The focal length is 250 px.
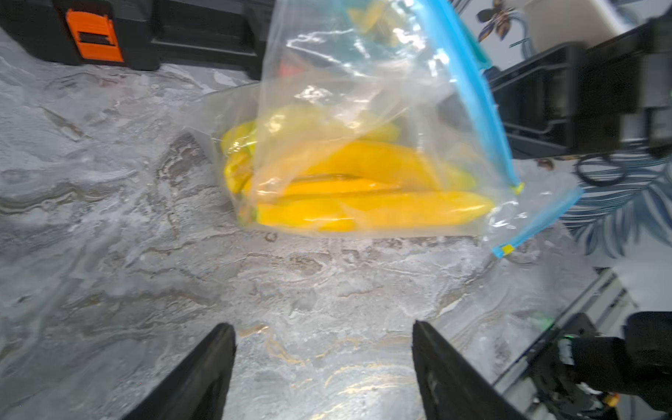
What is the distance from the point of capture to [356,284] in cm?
31.2

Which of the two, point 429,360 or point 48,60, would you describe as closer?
point 429,360

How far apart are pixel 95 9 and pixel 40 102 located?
4.23 inches

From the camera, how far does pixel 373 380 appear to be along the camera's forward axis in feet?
0.912

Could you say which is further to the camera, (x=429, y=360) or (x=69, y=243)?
(x=69, y=243)

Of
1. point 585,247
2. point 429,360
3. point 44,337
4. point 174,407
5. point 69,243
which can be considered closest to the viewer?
point 174,407

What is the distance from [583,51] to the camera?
0.160 m

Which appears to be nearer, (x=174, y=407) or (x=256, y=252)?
(x=174, y=407)

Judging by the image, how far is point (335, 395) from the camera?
25.7 centimetres

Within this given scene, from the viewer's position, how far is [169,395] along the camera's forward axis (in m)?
0.063

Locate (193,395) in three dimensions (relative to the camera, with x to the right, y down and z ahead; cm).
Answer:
(-4.0, 4.9, 7.1)

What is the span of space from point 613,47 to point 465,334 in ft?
1.047

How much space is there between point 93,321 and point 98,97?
0.746ft

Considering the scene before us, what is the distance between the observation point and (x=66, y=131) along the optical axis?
24.0 cm

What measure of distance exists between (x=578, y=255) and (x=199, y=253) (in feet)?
2.368

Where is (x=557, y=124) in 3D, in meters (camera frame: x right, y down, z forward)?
(0.145, -0.053, 0.166)

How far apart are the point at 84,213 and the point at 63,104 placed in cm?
12.6

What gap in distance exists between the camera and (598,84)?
154mm

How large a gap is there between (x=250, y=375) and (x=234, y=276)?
0.283 feet

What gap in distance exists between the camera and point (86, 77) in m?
0.267

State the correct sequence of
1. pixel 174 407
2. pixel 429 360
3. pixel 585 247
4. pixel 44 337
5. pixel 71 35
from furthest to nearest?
1. pixel 585 247
2. pixel 71 35
3. pixel 44 337
4. pixel 429 360
5. pixel 174 407

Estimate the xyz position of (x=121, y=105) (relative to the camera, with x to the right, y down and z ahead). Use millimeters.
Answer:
(-251, -115, 272)

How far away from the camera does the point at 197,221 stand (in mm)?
262
